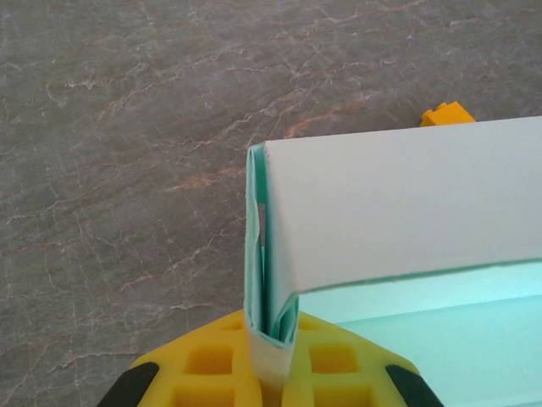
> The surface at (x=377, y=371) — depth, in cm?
6.1 centimeters
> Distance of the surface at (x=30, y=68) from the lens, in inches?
10.4 inches
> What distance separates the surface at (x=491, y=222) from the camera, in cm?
5.5 centimeters
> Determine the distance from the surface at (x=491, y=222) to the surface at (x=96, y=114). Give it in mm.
267 millimeters
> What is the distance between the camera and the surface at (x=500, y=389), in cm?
12.9 centimeters
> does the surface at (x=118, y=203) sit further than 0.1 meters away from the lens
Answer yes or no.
Yes
